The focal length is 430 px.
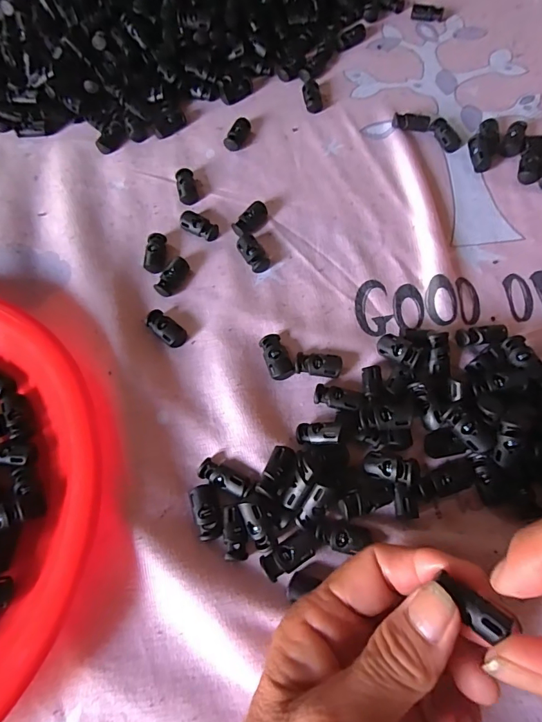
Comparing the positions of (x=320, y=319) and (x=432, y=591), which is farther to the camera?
(x=320, y=319)

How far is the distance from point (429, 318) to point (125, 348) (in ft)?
0.617

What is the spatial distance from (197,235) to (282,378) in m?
0.124

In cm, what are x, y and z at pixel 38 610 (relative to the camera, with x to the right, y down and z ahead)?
(-10.6, 11.3, 19.5)

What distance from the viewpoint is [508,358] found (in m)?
0.241

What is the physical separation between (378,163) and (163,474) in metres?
0.267

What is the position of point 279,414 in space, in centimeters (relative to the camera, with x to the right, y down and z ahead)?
(0.5, 3.1, 24.9)

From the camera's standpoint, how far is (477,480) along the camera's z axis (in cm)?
22.5

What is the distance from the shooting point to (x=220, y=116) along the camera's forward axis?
353 mm

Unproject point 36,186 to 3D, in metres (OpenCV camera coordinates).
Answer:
(-0.180, -0.133, 0.330)

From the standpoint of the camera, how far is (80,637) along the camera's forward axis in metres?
0.209

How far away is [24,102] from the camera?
34.6 cm

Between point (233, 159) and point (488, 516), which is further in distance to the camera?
point (233, 159)

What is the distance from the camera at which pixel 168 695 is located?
7.80 inches

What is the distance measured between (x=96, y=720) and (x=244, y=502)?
0.116m

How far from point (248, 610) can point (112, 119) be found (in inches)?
14.32

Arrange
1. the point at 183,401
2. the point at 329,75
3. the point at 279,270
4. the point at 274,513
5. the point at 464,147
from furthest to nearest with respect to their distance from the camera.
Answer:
the point at 329,75 > the point at 464,147 > the point at 279,270 > the point at 183,401 > the point at 274,513

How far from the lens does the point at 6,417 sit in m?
0.246

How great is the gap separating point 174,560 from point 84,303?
16.7 cm

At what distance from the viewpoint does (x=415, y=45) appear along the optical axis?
1.221ft

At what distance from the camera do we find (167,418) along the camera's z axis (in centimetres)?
24.7

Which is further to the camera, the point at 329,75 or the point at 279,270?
the point at 329,75

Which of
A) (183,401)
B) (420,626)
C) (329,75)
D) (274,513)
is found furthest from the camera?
(329,75)
